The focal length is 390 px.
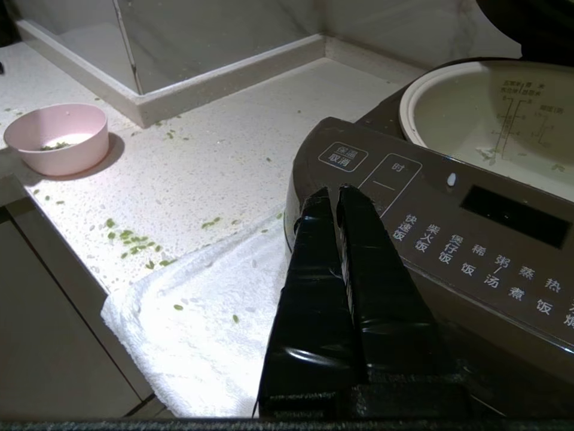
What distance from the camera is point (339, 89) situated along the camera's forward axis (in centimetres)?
69.3

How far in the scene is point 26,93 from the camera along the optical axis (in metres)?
0.68

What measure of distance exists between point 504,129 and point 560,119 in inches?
1.95

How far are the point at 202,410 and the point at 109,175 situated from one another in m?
0.34

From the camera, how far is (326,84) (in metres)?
0.71

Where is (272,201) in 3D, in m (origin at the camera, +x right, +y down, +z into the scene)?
(-0.016, -0.017, 0.472)

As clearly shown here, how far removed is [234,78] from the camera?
0.67 metres

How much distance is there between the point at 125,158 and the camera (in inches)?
21.31

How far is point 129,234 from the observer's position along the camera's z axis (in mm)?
434

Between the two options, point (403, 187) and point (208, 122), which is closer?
point (403, 187)

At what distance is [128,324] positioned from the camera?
0.35m

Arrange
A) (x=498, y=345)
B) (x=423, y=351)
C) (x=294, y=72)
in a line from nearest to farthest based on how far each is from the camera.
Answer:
(x=423, y=351)
(x=498, y=345)
(x=294, y=72)

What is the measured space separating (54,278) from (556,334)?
0.72 metres

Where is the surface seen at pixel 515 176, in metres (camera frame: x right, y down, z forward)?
(0.237, -0.040, 0.381)

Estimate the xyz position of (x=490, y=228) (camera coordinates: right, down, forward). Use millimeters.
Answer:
(89, 6, 161)

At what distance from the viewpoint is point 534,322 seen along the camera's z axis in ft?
0.43

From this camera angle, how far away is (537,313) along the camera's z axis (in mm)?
132

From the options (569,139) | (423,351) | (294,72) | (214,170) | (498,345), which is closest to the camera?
(423,351)

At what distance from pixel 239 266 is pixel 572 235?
29.5 centimetres

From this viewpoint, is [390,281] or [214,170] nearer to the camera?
[390,281]

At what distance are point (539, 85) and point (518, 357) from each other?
0.32 meters

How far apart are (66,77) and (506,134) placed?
28.94 inches

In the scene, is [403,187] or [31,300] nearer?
[403,187]
